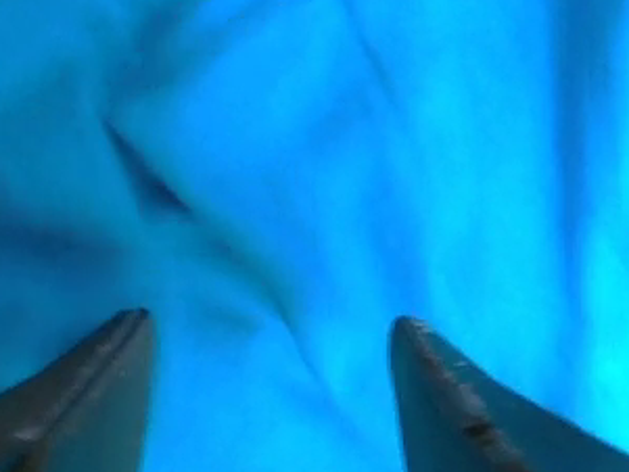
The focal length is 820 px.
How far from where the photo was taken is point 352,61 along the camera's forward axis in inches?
6.59

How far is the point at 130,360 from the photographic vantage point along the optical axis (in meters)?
0.122

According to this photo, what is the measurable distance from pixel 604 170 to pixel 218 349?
0.108m

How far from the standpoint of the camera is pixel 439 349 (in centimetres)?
12.4

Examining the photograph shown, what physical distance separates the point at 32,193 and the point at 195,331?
0.144 ft

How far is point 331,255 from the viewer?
17.5cm

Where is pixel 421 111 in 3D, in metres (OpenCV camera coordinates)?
(0.023, -0.027, 0.179)

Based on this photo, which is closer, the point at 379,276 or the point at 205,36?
the point at 205,36

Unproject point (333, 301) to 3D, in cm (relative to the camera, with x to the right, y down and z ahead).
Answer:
(0.4, 1.4, 17.9)

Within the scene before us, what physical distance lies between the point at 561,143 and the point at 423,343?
0.094 metres

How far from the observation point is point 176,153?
15.2cm

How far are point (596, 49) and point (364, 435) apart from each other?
10.7 centimetres

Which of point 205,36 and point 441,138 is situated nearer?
point 205,36

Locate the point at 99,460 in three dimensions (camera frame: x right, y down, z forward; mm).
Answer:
(-27, 29, 103)

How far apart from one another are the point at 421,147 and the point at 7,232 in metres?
0.089

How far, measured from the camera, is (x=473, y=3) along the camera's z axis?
0.180 meters

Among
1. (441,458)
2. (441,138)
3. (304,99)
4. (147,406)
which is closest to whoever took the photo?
(441,458)

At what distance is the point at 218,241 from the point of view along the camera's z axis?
164 mm

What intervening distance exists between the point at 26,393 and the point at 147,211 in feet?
0.200

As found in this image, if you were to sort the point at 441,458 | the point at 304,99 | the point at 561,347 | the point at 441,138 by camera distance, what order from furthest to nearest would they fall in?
the point at 561,347, the point at 441,138, the point at 304,99, the point at 441,458

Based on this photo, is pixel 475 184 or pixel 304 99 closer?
pixel 304 99

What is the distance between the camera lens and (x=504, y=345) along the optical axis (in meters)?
0.206

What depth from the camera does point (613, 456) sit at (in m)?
0.085
